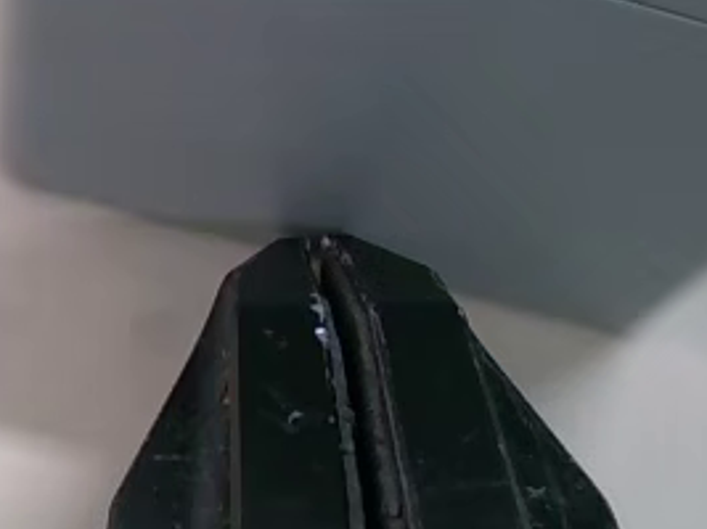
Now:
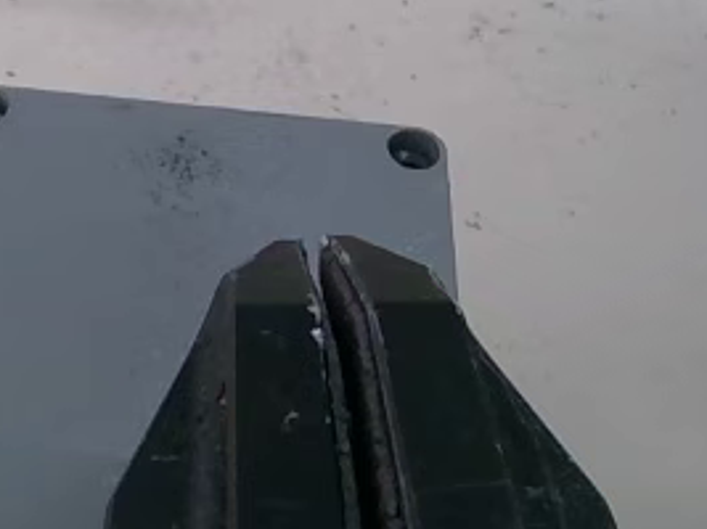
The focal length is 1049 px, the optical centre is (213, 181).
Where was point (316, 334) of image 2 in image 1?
on the gripper
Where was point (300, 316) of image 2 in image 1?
on the gripper
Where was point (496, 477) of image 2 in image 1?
on the gripper
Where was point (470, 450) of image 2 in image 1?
on the gripper
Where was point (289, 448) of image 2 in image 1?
on the gripper
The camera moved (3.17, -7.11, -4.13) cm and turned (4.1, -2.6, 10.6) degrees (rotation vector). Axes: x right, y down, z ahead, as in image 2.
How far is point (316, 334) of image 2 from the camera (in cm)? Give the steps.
In image 1: it moves with the camera, so can't triangulate
Depth by eye: about 7.5 cm
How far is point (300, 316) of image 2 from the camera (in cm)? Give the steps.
In image 1: it moves with the camera, so can't triangulate
Depth by eye: about 7.6 cm
